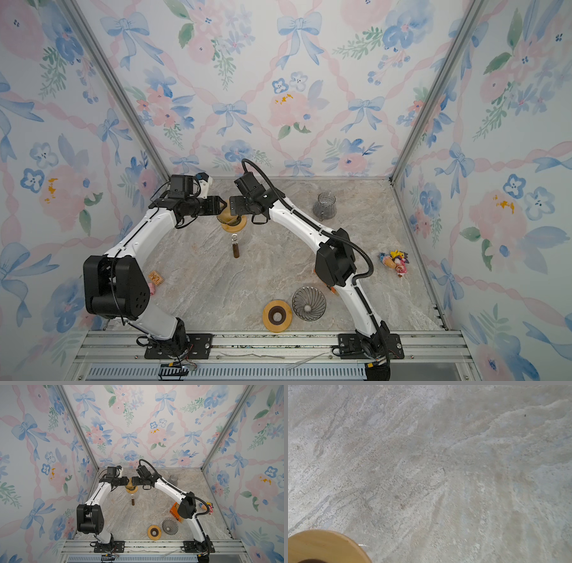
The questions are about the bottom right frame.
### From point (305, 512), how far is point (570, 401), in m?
Just about 0.347 m.

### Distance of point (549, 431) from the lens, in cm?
28.9 cm from the camera.

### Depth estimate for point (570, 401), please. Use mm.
Roughly 298 mm.

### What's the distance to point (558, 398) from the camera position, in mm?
The depth is 299 mm.

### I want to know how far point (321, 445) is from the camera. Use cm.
29.0 cm, roughly.

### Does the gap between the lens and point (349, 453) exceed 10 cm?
Yes

